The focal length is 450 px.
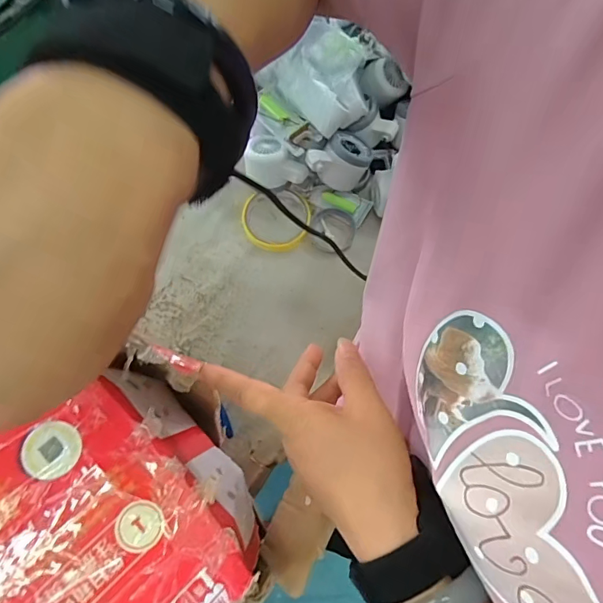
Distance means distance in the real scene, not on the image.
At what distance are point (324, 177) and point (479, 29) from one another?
395 mm

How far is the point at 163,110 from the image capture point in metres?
0.124

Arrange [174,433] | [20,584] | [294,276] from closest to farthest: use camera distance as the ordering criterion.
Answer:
[20,584], [174,433], [294,276]

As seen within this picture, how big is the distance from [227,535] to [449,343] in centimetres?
17.0

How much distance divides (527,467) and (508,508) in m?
0.018

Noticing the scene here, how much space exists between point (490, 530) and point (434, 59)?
0.205 metres

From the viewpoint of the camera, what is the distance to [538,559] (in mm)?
166

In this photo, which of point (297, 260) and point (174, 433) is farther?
point (297, 260)

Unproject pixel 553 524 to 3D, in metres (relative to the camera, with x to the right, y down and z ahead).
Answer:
(0.094, 0.083, 0.166)

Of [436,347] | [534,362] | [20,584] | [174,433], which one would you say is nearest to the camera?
[534,362]

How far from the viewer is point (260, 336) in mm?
557

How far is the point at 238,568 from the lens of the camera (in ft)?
0.820

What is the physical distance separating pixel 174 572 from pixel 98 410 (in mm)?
101

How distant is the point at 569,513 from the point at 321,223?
468mm

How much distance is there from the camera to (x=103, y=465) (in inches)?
10.10

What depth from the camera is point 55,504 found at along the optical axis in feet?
0.809

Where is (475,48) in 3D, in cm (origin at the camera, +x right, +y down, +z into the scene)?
(7.1, -10.3, 18.0)

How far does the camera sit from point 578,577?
0.505 feet

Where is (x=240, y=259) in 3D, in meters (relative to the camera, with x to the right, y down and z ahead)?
(-0.079, -0.054, 0.576)

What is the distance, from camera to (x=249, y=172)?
55.7 centimetres

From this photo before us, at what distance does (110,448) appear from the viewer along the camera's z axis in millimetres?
262

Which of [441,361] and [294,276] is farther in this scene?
[294,276]

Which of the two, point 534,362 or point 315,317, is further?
point 315,317
